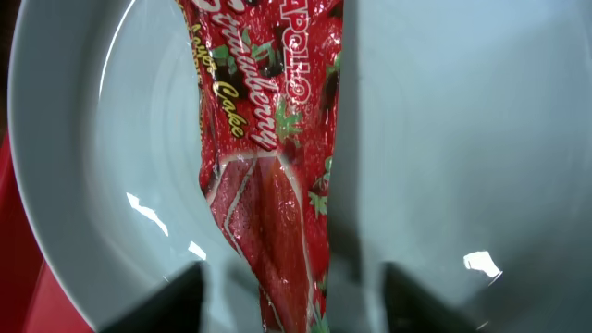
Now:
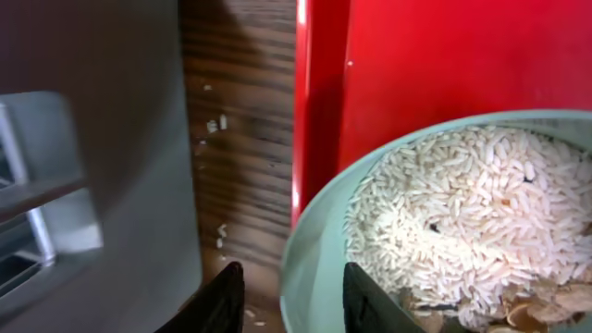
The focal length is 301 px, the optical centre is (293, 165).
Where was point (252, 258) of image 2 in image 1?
out of view
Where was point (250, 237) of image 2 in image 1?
out of view
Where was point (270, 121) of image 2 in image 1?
out of view
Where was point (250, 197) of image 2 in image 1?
out of view
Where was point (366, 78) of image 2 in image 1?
out of view
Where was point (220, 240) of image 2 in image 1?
out of view
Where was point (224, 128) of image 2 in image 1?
out of view
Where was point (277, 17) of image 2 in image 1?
out of view
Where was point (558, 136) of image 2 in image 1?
out of view
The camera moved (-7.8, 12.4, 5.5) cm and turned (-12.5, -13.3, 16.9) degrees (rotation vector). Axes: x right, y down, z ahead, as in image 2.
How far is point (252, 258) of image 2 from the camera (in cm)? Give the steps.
In image 1: out of view, so can't triangulate
Depth by eye ~ 16.3 cm
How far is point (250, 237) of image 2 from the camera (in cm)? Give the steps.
In image 1: out of view, so can't triangulate
Depth by eye ~ 15.8 cm
